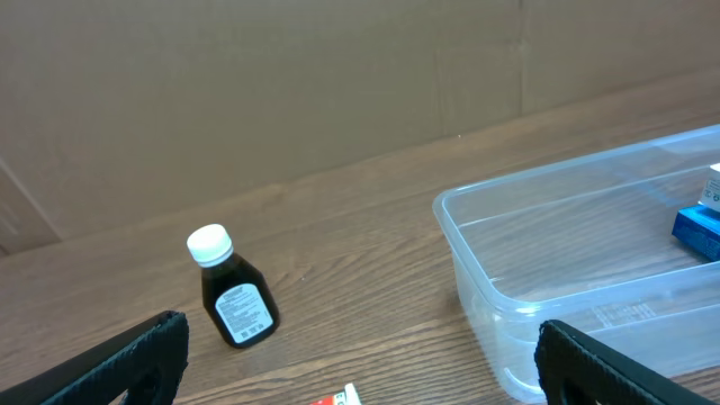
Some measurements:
depth of the surface at <63, 329>
(Unit: centimetres) No need to be exact. Digits only.

40

Am I right that the surface at <196, 203> is closer to the camera than the surface at <550, 152>, or not? (yes/no)

No.

Is the surface at <168, 50> nearer the camera than the surface at <452, 109> is? (yes/no)

Yes.

If you stretched a string from the surface at <168, 50> straight to the surface at <632, 55>, how long would it be in centimetres? No need to be exact. Digits only.

74

The surface at <18, 194> is how far from the camera in centimetres? No need to be exact. Digits only.

55

the depth at the surface at <632, 55> in centimetres? No need to be exact. Digits only.

62

how far between the surface at <63, 329> and the surface at <196, 203>
(Unit: centimetres) No need to be exact. Digits only.

25

